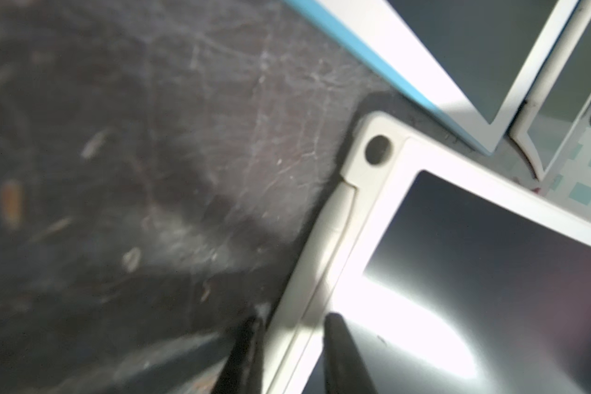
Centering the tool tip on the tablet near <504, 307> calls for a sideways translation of 8.4 cm to the right.
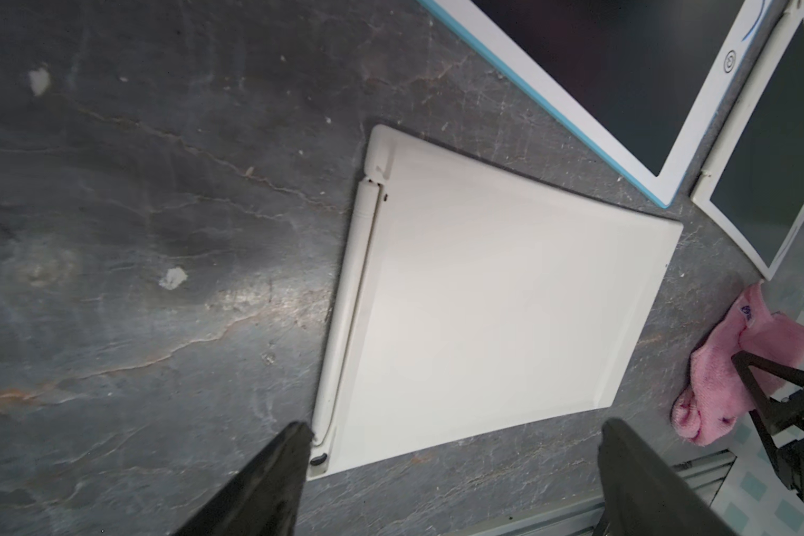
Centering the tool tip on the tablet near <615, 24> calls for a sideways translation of 8.3 cm to the right.
